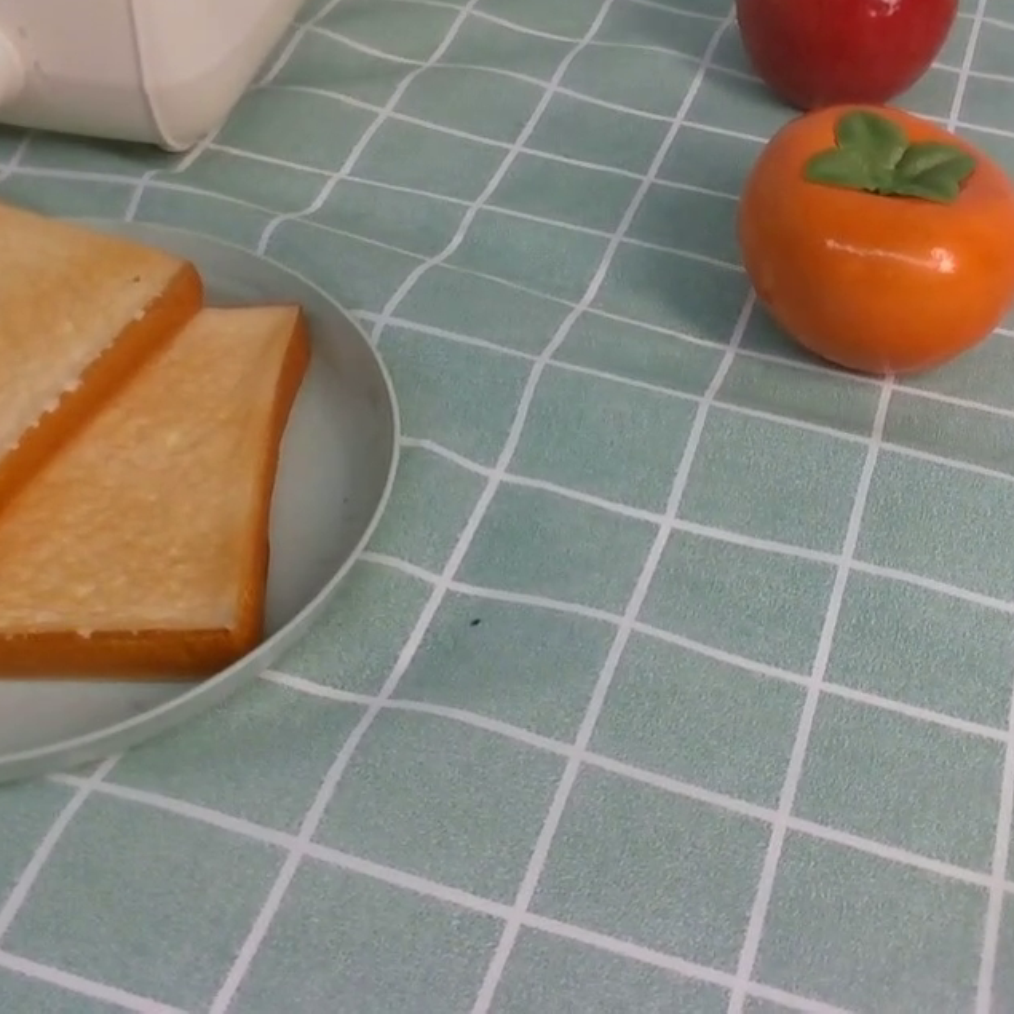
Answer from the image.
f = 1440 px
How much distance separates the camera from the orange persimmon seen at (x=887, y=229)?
40cm

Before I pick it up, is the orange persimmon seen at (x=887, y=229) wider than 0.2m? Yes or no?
No

